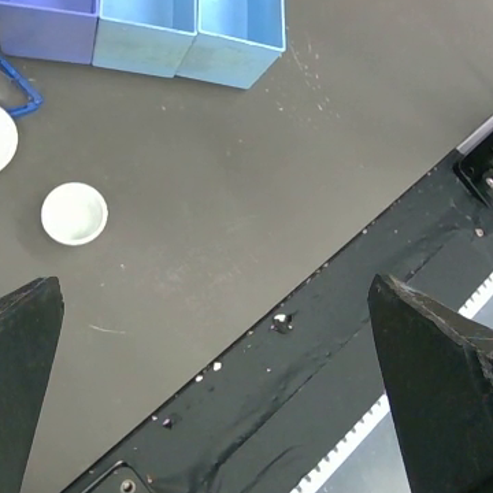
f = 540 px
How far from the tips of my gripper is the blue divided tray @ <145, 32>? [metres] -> Approximately 0.30 metres
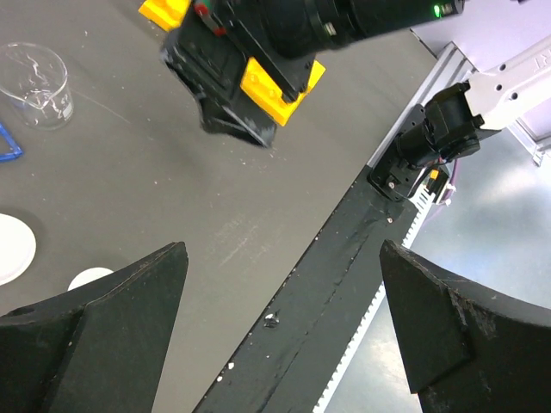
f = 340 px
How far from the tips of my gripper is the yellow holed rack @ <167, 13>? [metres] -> Approximately 0.41 metres
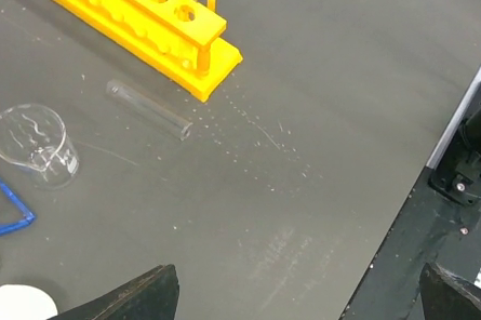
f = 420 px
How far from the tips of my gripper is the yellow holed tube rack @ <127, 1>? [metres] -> Approximately 0.41 metres
